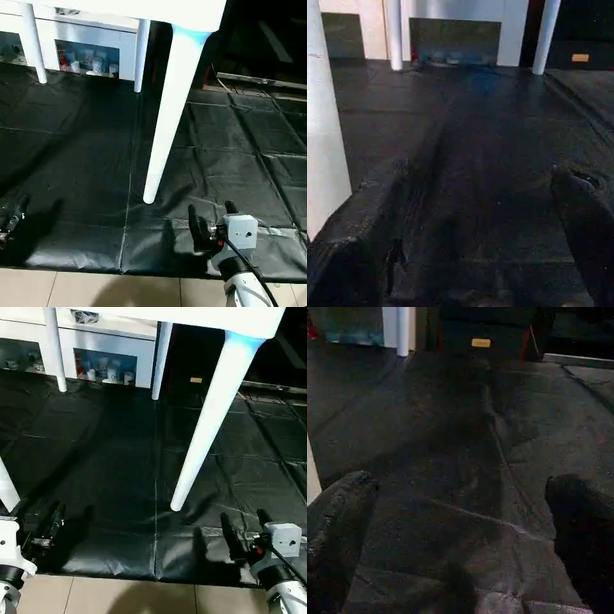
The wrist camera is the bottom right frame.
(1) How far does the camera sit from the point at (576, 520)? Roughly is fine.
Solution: 79 millimeters.
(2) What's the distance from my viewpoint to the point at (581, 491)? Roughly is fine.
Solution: 81 millimeters.
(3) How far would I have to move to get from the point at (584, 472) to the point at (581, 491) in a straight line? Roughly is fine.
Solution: 193 millimeters.
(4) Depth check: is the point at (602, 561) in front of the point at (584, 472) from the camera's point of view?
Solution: Yes.
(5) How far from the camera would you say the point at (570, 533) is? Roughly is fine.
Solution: 82 millimeters.
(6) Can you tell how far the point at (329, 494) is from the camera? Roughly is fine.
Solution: 71 millimeters.
